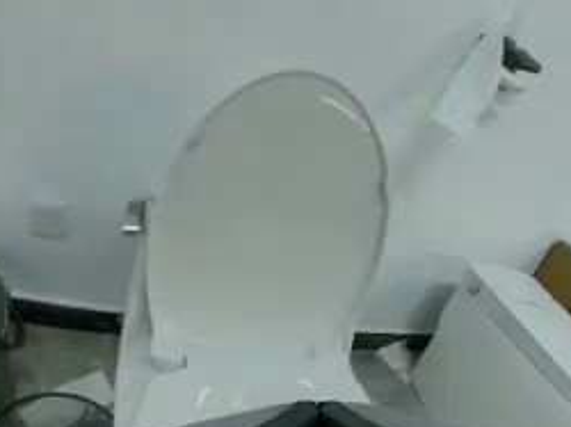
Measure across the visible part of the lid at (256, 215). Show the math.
Real span ≈ 35.7 cm
Endpoints: (149, 215), (387, 215)
Span in pixels = 387 − 149 = 238 px
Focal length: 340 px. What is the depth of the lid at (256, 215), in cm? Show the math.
Depth = focal length × real span ÷ span in pixels = 340 × 35.7 ÷ 238 = 51.0 cm
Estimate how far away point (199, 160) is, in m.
0.430
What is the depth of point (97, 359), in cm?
83.8
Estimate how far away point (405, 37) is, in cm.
75.0
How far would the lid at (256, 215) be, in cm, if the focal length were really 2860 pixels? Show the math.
Depth = focal length × real span ÷ span in pixels = 2860 × 35.7 ÷ 238 = 429.0 cm
